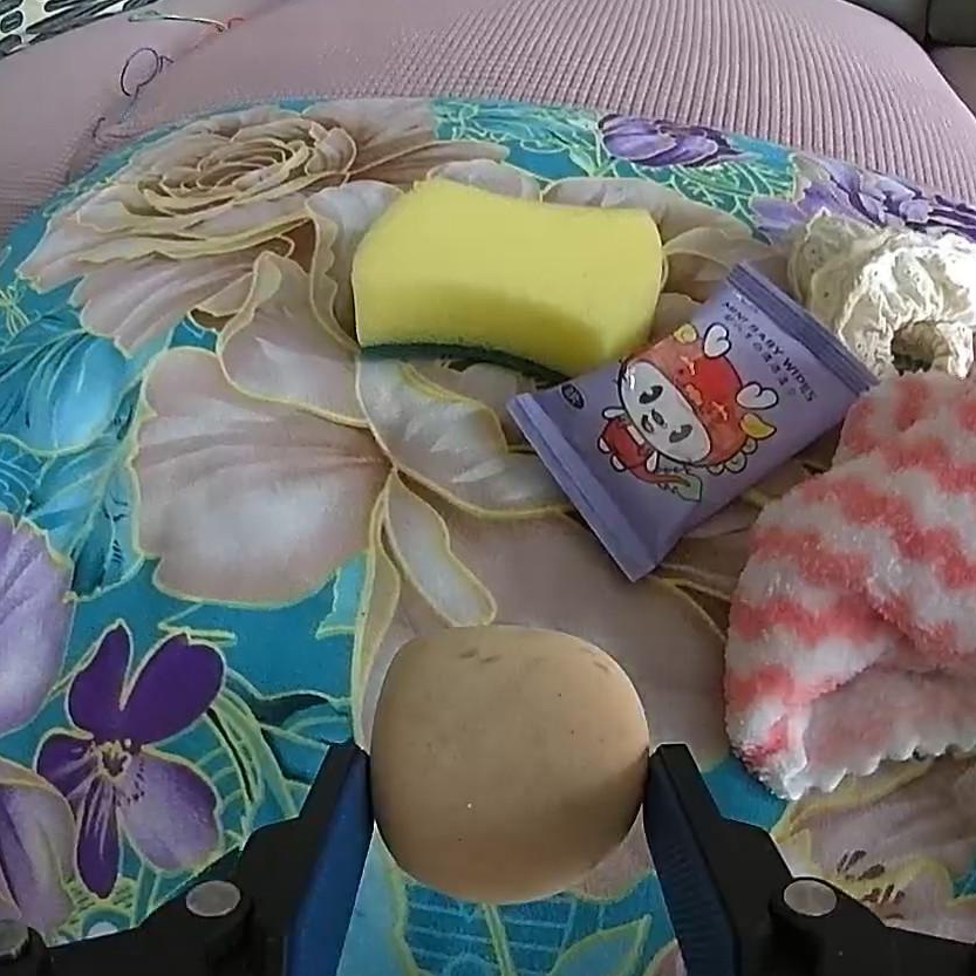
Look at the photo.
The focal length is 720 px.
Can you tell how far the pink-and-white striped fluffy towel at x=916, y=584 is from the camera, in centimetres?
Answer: 14.0
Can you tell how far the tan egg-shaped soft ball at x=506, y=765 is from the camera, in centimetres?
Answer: 10.9
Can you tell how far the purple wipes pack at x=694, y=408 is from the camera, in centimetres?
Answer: 19.0
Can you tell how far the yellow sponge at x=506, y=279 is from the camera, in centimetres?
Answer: 20.7
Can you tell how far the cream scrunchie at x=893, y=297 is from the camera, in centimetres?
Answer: 20.4
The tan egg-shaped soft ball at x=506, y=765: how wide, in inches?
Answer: 1.8
